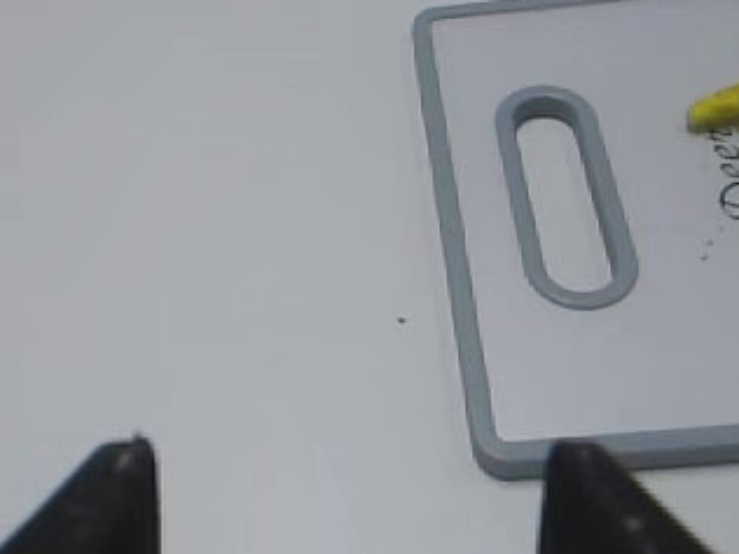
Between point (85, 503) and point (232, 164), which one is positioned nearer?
point (85, 503)

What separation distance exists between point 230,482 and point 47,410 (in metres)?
0.074

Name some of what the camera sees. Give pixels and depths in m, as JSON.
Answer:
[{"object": "slot handle", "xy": [569, 195], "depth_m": 0.440}, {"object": "cutting board", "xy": [508, 447], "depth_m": 0.377}]

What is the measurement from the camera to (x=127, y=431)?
396 millimetres

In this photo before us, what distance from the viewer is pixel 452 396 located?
15.51 inches

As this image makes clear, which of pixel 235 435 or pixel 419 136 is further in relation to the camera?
pixel 419 136

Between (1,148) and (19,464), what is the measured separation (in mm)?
156

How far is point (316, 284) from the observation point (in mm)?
427

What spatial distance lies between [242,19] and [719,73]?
210 mm

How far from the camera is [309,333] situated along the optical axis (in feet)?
1.361

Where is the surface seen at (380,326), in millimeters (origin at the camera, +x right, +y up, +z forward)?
(4, -18, 413)

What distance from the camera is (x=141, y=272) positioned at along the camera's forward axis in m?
0.438

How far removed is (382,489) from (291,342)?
0.067 m

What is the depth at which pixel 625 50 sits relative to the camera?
0.483 meters

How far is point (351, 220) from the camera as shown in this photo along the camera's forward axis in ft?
1.459

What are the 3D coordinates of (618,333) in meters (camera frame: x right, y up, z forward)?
(0.085, -0.019, 0.400)

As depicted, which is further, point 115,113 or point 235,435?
point 115,113

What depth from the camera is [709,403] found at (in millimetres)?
381
